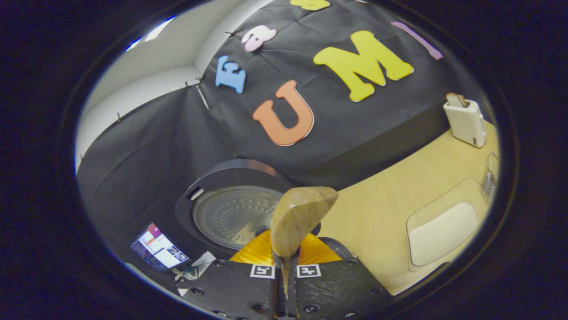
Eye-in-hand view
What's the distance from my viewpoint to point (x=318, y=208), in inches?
3.5
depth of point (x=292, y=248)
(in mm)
91
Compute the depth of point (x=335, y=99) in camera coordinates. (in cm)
53.1
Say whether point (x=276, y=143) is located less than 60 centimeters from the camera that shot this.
nope
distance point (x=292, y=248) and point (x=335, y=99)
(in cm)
65.1
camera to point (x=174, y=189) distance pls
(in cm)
77.0
